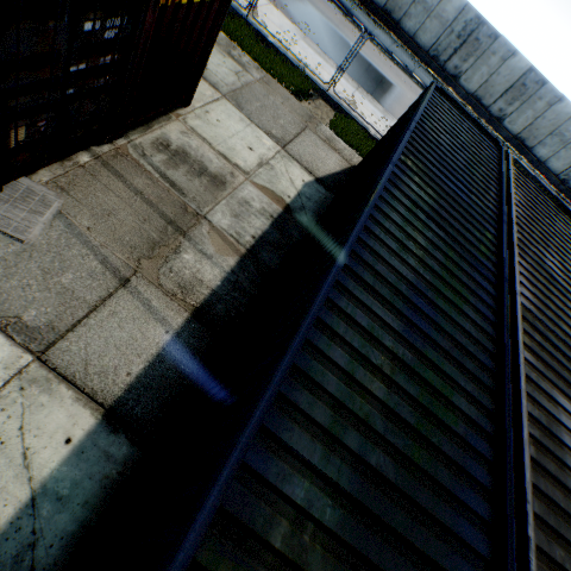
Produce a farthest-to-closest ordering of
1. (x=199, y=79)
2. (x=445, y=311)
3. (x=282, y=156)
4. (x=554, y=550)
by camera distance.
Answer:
(x=282, y=156) > (x=199, y=79) > (x=445, y=311) > (x=554, y=550)

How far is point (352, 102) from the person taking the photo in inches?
571

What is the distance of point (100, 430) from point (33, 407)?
0.81m

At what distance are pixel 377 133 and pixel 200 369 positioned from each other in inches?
473

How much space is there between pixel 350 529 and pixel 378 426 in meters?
0.86

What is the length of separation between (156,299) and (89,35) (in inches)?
147

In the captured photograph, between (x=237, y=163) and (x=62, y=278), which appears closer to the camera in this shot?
(x=62, y=278)

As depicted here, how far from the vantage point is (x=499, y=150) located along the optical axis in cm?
1024

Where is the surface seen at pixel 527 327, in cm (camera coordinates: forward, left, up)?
(574, -353, -62)

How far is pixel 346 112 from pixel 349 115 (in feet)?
0.83

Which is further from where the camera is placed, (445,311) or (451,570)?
(445,311)

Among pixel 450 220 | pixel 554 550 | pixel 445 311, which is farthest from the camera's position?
pixel 450 220

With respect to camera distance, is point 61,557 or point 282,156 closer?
point 61,557

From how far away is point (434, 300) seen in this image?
4758mm

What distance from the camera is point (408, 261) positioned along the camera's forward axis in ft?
16.1

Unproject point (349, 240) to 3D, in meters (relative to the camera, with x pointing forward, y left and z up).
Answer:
(4.23, -0.69, 0.49)

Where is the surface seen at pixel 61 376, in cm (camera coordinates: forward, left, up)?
(470, 286, -116)

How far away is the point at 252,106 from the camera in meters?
10.7

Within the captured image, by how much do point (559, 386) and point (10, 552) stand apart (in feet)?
22.4

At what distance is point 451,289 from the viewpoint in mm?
5162

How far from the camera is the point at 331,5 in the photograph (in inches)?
819

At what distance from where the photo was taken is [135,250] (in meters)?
6.24

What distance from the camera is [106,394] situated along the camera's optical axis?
4876mm
